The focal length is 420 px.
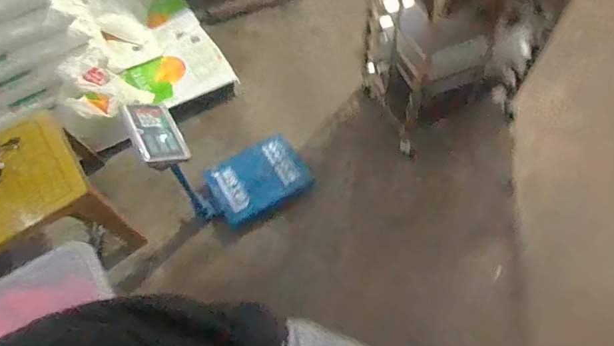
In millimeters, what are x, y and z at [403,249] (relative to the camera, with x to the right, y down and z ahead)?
(437, 340, 1928)

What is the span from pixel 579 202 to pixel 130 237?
198.7 cm

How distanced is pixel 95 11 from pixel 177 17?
45.4 centimetres

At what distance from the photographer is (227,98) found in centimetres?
220.1

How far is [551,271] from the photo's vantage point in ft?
6.216

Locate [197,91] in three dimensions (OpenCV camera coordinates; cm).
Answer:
(-55.5, -41.5, 211.4)

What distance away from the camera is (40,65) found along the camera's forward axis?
187.5 centimetres

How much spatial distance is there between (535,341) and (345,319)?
0.807 meters

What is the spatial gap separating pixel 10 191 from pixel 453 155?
5.746 feet

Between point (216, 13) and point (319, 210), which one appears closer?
point (319, 210)

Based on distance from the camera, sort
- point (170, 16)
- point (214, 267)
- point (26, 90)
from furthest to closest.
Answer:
point (170, 16) → point (26, 90) → point (214, 267)

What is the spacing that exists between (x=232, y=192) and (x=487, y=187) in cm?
111.7

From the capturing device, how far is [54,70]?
192.6 centimetres

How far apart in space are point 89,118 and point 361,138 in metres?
1.243

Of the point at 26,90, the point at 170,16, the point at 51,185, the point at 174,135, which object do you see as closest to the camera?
the point at 174,135

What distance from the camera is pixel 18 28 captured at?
1705mm

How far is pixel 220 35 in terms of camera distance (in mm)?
2499

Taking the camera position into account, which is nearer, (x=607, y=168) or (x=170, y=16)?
(x=607, y=168)

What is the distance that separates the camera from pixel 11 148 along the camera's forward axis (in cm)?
154.1

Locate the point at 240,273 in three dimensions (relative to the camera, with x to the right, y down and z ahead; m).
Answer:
(-0.278, 0.411, 1.799)

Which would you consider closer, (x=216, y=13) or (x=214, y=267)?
(x=214, y=267)

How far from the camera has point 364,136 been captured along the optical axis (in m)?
2.047

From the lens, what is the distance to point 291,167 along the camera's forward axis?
6.150 ft
